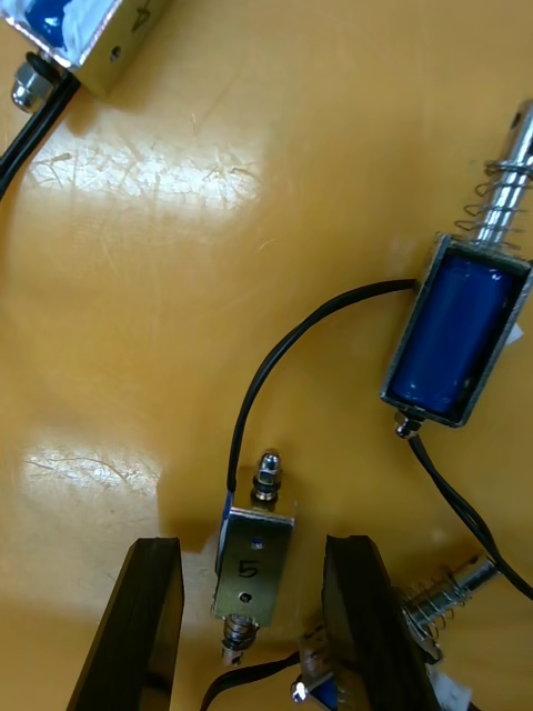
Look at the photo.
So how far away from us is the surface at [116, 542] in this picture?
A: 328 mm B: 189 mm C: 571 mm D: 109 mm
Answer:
D: 109 mm
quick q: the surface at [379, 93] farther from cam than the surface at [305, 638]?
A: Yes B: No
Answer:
B: No
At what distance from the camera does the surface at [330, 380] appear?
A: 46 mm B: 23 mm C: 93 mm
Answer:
C: 93 mm
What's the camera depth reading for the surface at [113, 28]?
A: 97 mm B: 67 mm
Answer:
B: 67 mm
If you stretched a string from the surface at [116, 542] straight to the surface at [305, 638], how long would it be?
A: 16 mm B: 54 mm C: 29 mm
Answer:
B: 54 mm
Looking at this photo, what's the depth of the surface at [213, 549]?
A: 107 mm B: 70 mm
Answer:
A: 107 mm
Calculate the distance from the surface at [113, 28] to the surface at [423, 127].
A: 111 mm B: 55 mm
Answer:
B: 55 mm
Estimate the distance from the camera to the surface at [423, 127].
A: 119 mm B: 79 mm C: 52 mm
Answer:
B: 79 mm
